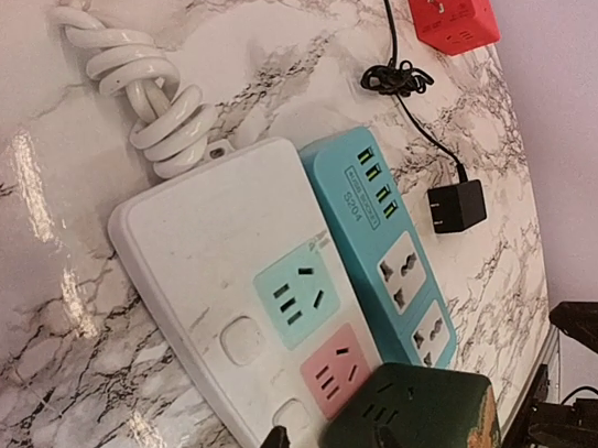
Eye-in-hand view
If a person looks straight into the lens, is the black plug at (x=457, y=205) on their right side relative to the blue power strip at (x=367, y=216)? no
A mislabeled point sits on the white power strip at (x=227, y=251) although it was supposed to mark the black plug. Is the mistake an offset to the left or right? left
Measuring each object's horizontal distance from the right edge of the image, which is closer, the blue power strip at (x=367, y=216) or the white power strip at (x=227, y=251)? the blue power strip
If pixel size alone were used to judge real size, would that method overestimate or underestimate the blue power strip at (x=367, y=216) relative to the black plug? overestimate
